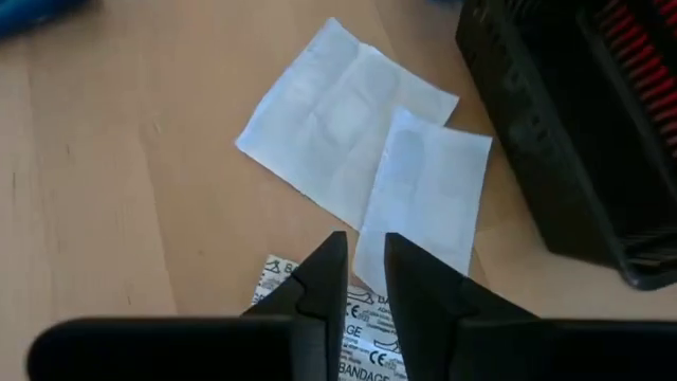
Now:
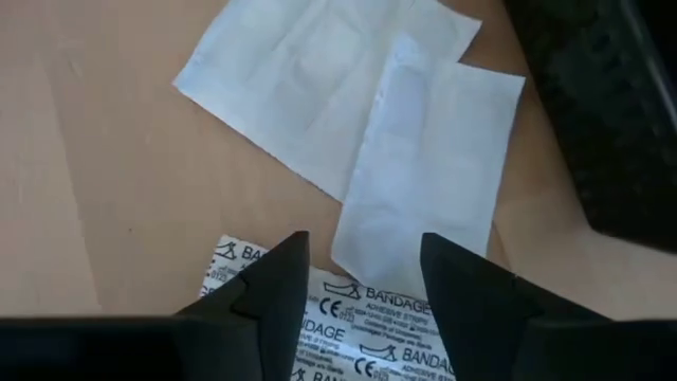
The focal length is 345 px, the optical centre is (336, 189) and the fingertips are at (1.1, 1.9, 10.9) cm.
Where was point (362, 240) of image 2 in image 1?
[375, 259]
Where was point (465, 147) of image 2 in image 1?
[449, 189]
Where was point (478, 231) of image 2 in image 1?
[462, 253]
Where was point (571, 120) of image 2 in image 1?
[525, 168]
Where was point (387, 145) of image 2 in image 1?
[392, 187]
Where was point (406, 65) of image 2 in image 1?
[405, 129]
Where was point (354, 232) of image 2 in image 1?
[369, 253]
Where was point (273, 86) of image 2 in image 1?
[307, 144]
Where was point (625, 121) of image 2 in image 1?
[556, 169]
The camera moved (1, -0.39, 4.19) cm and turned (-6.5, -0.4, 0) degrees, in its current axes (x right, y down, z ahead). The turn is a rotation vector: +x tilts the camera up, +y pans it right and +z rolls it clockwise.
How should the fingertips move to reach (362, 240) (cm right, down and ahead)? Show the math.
Match in image 1: (375, 259)
Lens distortion: small
With the camera's turn undone = (375, 259) rotated by (6.5, 0.4, 0) degrees = (377, 219)
Parallax in y = 219 - 240 = -21 px
Pixels from centre = 219 - 189 = 30 px
Depth = (focal length × move down - pixels from centre × move ahead) / parallax = (345 × (-0.39) - 30 × 4.19) / (-21) = (-134.55 - 125.7) / (-21) = -260.25 / (-21) = 12.4 cm
Right of the camera = (x - centre x) × depth / focal length = (362 - 336) × 12.4 / 345 = 0.9 cm
Down from the camera = (y - centre y) × depth / focal length = (240 - 189) × 12.4 / 345 = 1.8 cm
Offset = (right, down, depth) - fingertips = (0.9, 1.8, 12.4) - (1.1, 1.9, 10.9) = (-0.2, -0.1, 1.5) cm
If I closed now, would that point be between the fingertips? maybe
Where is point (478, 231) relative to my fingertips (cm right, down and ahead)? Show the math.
Match in image 1: (462, 253)
Lens distortion: small
With the camera's turn undone = (462, 253) rotated by (6.5, 0.4, 0) degrees = (463, 213)
Parallax in y = 213 - 231 = -18 px
Pixels from centre = 213 - 189 = 24 px
Depth = (focal length × move down - pixels from centre × move ahead) / parallax = (345 × (-0.39) - 24 × 4.19) / (-18) = (-134.55 - 100.56) / (-18) = -235.11 / (-18) = 13.1 cm
Right of the camera = (x - centre x) × depth / focal length = (478 - 336) × 13.1 / 345 = 5.4 cm
Down from the camera = (y - centre y) × depth / focal length = (231 - 189) × 13.1 / 345 = 1.6 cm
Offset = (right, down, depth) - fingertips = (5.4, 1.6, 13.1) - (1.1, 1.9, 10.9) = (4.3, -0.3, 2.2) cm
If I closed now, would that point be between the fingertips? no
